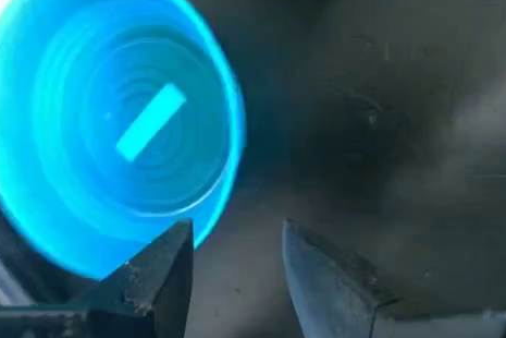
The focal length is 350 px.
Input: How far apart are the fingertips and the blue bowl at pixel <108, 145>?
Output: That's about 10.9 cm.
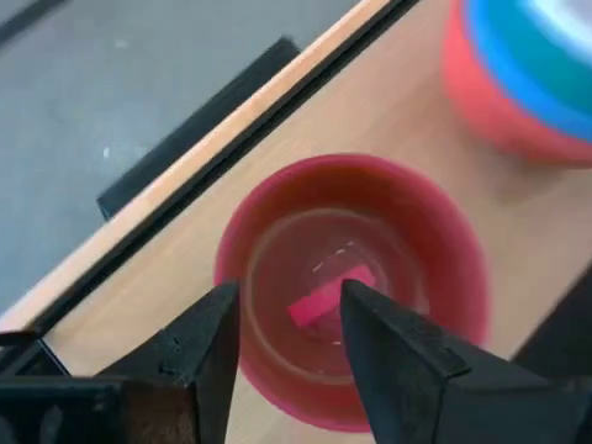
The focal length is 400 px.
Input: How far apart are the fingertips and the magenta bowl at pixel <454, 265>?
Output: That's about 10.9 cm.
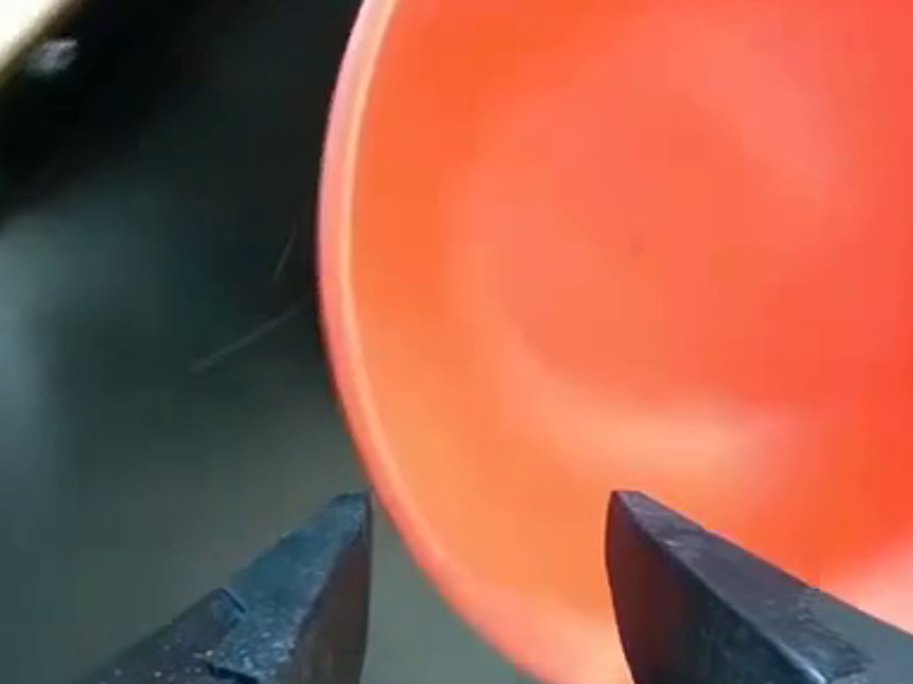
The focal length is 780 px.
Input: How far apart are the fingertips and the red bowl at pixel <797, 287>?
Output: That's about 10.5 cm.
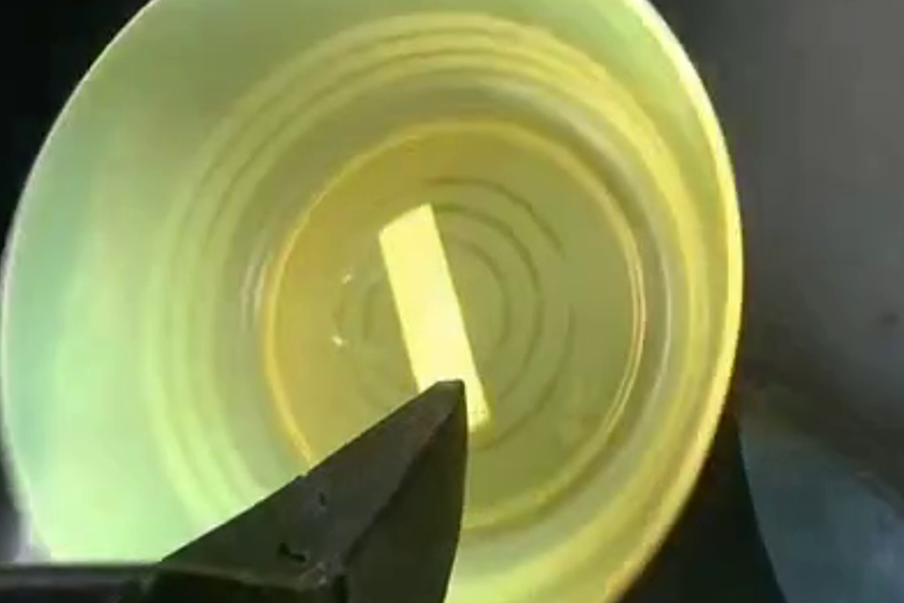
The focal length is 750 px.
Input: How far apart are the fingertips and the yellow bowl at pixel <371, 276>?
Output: That's about 6.7 cm.
